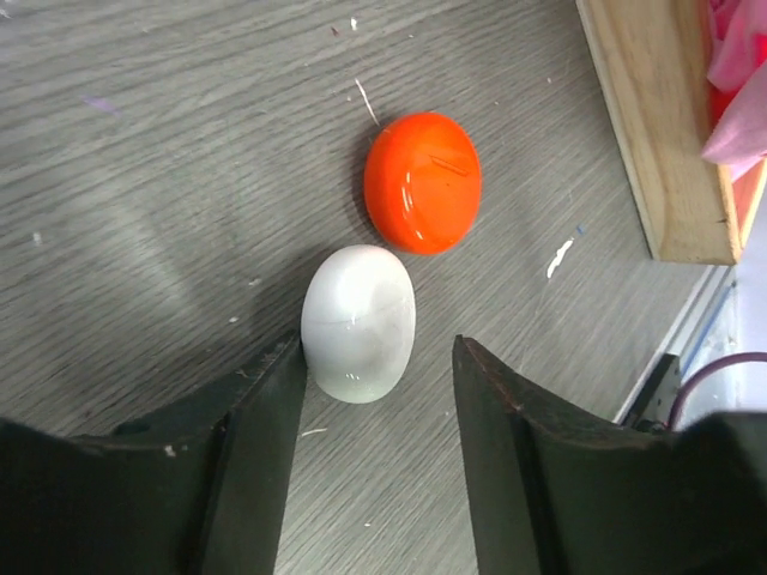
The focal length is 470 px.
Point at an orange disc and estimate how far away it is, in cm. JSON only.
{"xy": [422, 168], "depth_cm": 15.3}
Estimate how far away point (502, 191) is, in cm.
21.7
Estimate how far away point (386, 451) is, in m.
0.184
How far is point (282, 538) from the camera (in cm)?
15.6
